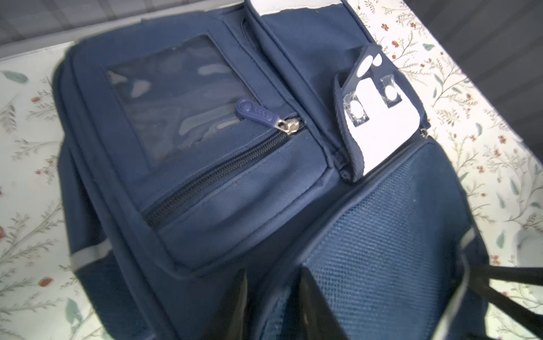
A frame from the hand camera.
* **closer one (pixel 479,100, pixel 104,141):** pixel 104,141
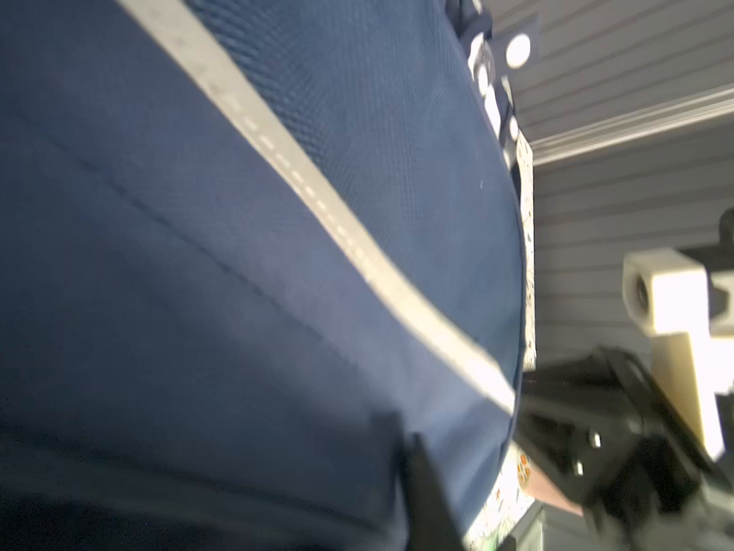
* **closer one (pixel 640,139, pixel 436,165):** pixel 436,165
